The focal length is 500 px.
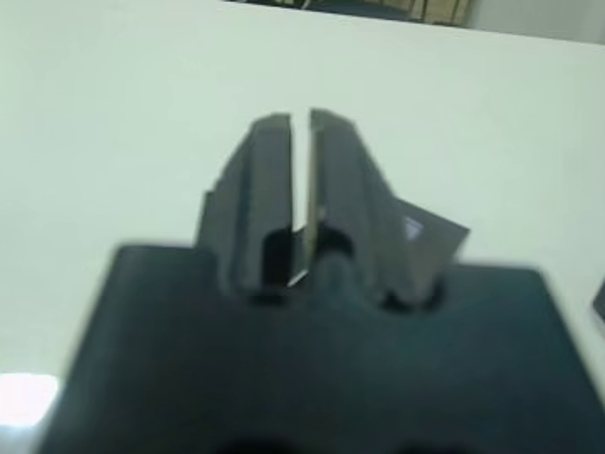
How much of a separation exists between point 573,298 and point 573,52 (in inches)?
20.44

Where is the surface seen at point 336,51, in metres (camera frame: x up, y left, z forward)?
(0.184, -0.036, 0.504)

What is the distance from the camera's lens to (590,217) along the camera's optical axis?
0.925 ft

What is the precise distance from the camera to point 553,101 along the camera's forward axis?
44.6cm

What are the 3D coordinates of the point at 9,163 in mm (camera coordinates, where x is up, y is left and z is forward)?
(33, 154, 256)

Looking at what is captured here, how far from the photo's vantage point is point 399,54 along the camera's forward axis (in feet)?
1.699

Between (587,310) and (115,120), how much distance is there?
11.00 inches

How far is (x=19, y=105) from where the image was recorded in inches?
12.37

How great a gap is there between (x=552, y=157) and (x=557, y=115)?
0.098 m

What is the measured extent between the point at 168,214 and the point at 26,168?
0.086m

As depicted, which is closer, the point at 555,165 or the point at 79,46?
the point at 555,165

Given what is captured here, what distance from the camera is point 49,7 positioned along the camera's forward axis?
524 mm

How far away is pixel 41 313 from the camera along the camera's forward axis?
0.591 ft

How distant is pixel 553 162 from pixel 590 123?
0.365 ft

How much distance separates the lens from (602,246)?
0.259 metres

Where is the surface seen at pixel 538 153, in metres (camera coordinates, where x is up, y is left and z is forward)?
(0.051, -0.165, 0.345)

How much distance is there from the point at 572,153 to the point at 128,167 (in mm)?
300

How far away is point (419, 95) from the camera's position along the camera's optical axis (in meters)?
0.419

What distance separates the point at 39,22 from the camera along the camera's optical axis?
0.469 meters
